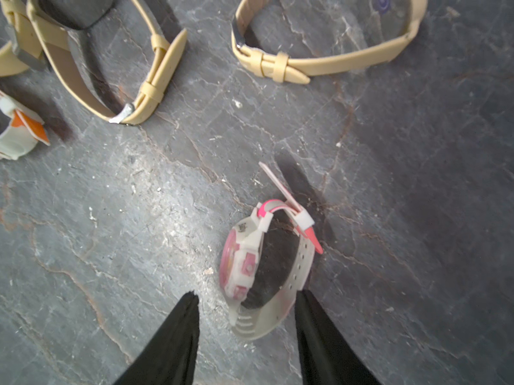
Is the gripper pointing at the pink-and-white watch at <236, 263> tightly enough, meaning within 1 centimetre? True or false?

False.

